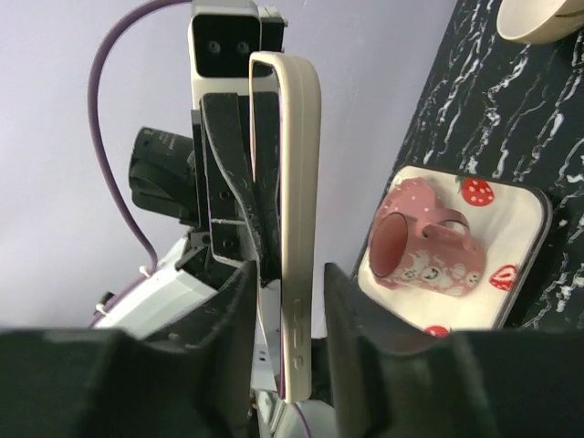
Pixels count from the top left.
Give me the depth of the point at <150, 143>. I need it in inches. Approximately 11.3 in
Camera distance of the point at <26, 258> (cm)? Approximately 73.2 cm
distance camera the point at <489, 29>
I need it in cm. Approximately 56.9 cm
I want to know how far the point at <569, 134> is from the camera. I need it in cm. Approximately 38.6 cm
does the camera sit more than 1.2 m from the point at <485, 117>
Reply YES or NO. NO
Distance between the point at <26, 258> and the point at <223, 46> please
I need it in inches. Approximately 29.4 in
